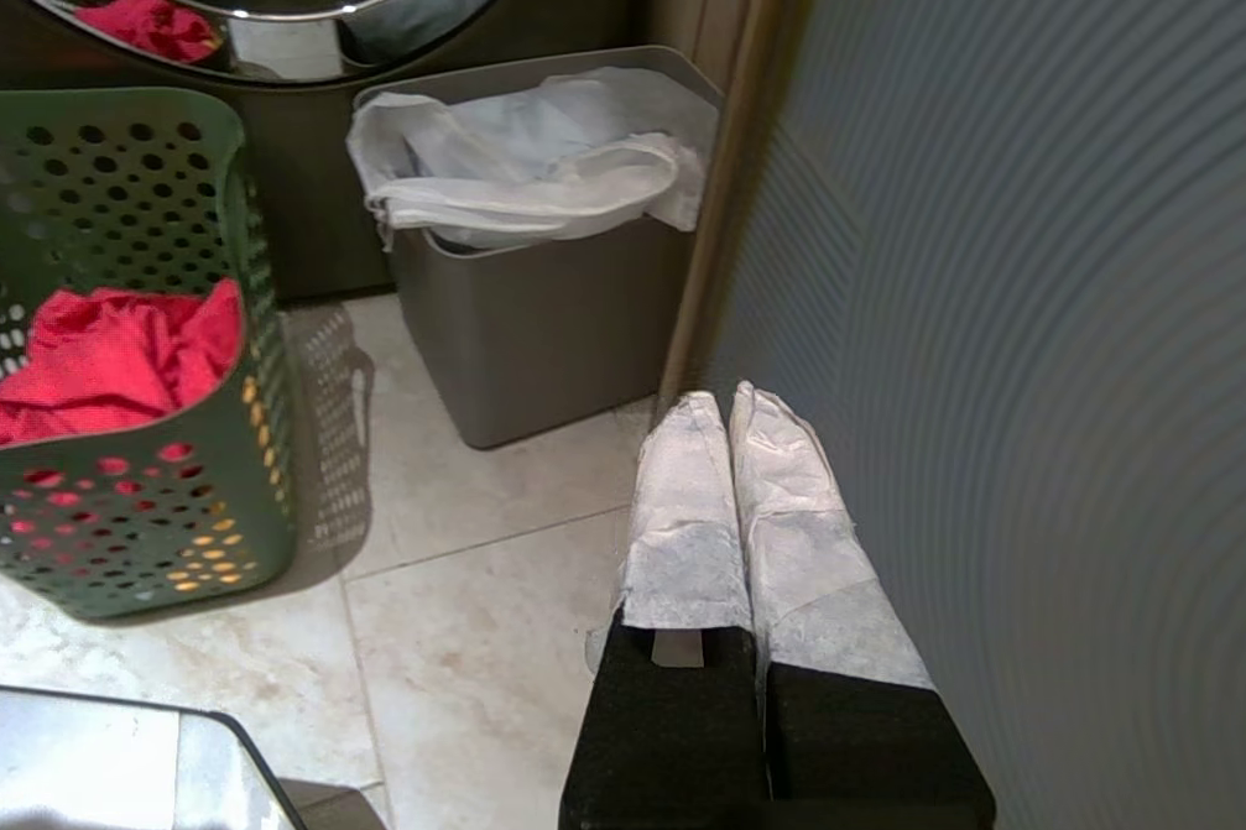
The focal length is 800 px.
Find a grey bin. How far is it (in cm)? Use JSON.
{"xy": [538, 319], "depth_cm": 75.6}
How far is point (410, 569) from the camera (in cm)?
80.7
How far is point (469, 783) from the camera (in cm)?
69.7
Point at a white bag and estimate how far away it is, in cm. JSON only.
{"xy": [533, 165], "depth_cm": 70.2}
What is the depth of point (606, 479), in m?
0.91
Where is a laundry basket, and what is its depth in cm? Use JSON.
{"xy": [77, 189], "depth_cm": 74.5}
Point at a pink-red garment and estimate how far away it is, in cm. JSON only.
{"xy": [131, 350], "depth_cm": 65.0}
